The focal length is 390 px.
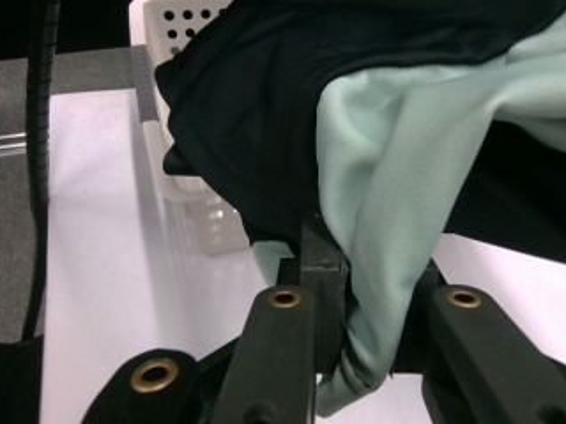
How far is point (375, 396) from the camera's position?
0.761ft

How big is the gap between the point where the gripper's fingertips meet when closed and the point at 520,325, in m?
0.23

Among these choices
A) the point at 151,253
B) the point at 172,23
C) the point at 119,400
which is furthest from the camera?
the point at 172,23

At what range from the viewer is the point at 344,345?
83 millimetres

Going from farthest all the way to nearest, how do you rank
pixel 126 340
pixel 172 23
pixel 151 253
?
pixel 172 23 → pixel 151 253 → pixel 126 340

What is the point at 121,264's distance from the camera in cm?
27.5

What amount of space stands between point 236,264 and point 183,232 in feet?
0.16

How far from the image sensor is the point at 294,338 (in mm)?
60

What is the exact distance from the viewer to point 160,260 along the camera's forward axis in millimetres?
278

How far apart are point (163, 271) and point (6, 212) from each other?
99.6 cm

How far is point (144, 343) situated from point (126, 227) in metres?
0.09

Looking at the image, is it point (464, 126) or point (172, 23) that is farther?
point (172, 23)

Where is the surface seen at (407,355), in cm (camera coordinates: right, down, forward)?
(2.6, 3.0, 7.7)

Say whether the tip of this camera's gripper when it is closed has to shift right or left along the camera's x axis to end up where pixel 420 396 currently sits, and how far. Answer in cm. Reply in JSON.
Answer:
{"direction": "right", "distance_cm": 6.6}

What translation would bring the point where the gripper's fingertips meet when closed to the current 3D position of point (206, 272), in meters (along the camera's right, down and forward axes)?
(-0.072, 0.036, 0.163)

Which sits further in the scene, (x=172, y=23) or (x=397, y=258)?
(x=172, y=23)

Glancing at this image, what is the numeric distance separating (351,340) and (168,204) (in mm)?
249

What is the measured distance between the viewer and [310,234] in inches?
3.43

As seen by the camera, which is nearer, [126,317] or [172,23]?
[126,317]

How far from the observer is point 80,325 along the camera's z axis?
0.25m

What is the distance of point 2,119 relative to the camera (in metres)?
1.24

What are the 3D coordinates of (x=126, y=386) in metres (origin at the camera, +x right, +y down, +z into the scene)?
(-0.022, 0.024, 0.056)

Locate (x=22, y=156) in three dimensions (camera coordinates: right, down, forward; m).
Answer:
(-0.734, -0.158, 1.156)

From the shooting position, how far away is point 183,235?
29.0 centimetres

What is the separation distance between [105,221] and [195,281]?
0.08m

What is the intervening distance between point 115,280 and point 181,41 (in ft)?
0.70

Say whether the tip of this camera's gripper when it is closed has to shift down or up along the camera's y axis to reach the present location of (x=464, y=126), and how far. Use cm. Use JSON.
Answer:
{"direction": "up", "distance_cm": 2.1}
